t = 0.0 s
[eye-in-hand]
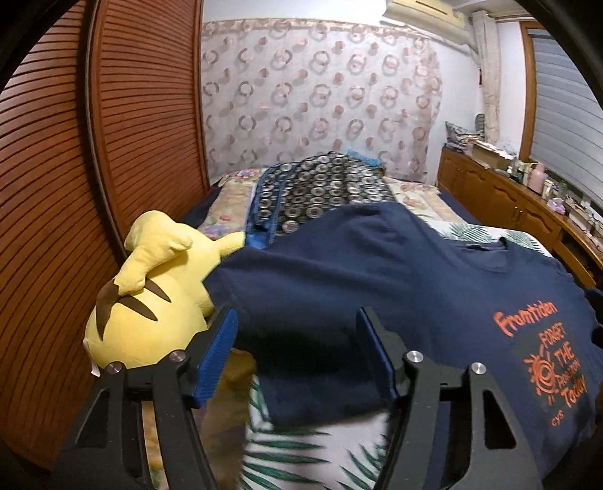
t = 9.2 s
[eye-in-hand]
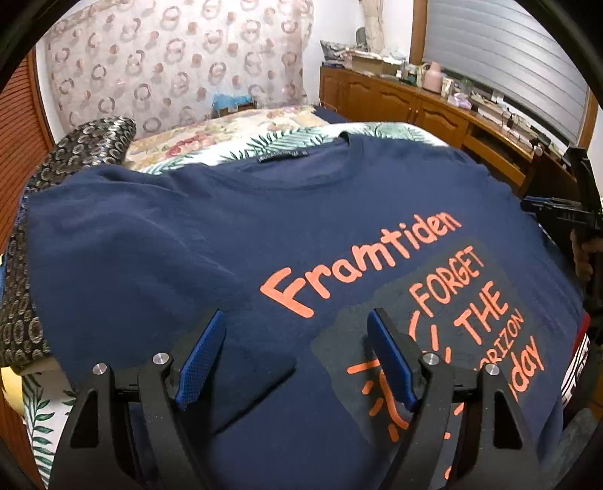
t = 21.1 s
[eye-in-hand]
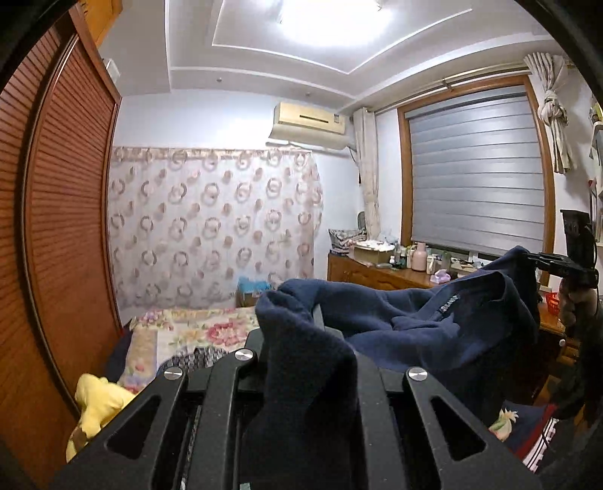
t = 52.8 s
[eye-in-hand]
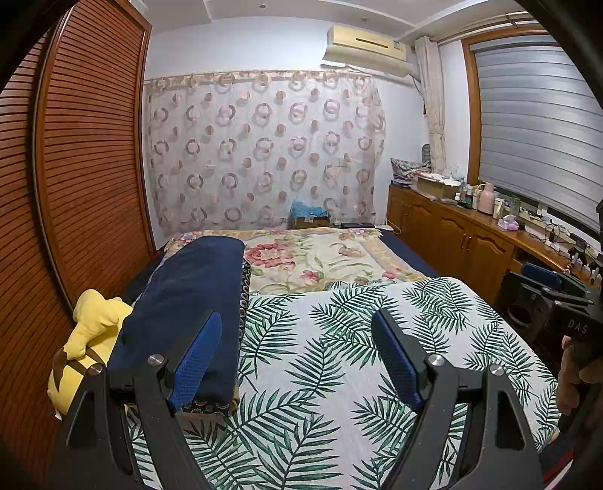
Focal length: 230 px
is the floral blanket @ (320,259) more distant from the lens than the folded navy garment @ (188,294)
yep
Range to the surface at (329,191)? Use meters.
2.100m
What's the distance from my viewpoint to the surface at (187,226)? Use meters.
2.010m
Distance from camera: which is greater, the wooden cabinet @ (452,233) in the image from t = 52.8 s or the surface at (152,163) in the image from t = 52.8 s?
the surface at (152,163) in the image from t = 52.8 s
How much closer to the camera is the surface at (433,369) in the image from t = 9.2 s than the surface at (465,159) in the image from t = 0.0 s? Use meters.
1.442m
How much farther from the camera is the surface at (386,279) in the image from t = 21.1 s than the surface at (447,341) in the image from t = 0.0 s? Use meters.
1.687m
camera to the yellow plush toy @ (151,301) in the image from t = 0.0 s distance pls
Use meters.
0.335m
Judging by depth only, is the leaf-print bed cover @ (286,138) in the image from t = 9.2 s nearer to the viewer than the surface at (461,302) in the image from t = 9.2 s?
nope
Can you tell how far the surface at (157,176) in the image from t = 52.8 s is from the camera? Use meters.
1.780m
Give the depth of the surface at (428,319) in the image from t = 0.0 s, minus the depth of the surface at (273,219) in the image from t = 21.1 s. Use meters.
-2.134m
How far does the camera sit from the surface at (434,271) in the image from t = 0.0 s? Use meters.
0.185m
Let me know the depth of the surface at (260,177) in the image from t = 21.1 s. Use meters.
2.180m
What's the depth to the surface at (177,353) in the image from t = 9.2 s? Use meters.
0.075m
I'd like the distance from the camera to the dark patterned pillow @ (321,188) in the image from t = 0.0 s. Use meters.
0.289m
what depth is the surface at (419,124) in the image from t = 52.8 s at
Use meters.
1.947m
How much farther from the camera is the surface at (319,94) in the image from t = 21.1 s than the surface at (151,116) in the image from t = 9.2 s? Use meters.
0.742m
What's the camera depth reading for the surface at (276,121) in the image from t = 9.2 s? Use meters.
1.054m
